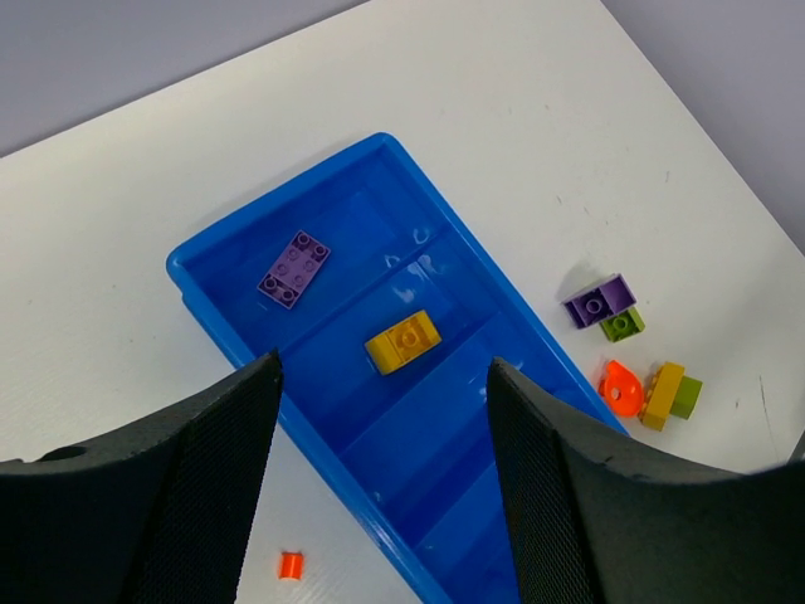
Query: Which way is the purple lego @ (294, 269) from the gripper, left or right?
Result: Left, I think.
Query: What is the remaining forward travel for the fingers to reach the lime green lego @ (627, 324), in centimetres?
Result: 22.3 centimetres ahead.
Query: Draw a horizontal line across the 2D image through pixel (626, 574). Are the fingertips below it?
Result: No.
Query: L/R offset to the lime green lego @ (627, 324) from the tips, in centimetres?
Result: Approximately 23.2 centimetres to the right.
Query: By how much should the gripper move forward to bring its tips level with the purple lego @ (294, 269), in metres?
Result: 0.194 metres or so.
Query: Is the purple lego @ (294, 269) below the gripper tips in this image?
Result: No.
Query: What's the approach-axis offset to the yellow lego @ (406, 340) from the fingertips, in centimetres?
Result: 16.2 centimetres.
